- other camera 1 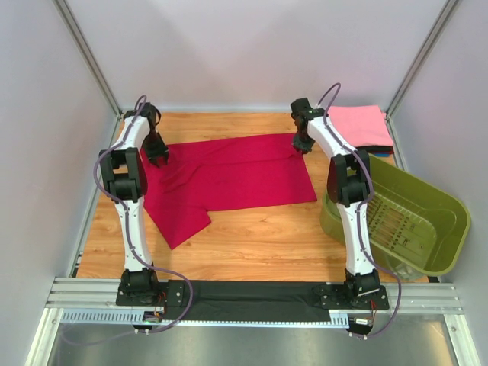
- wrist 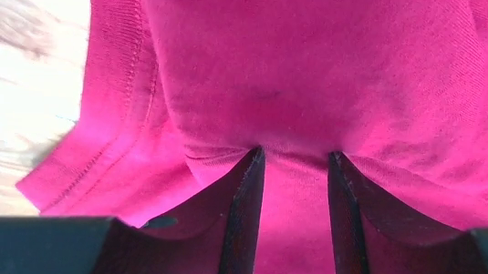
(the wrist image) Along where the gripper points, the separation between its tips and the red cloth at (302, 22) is 0.010 m.
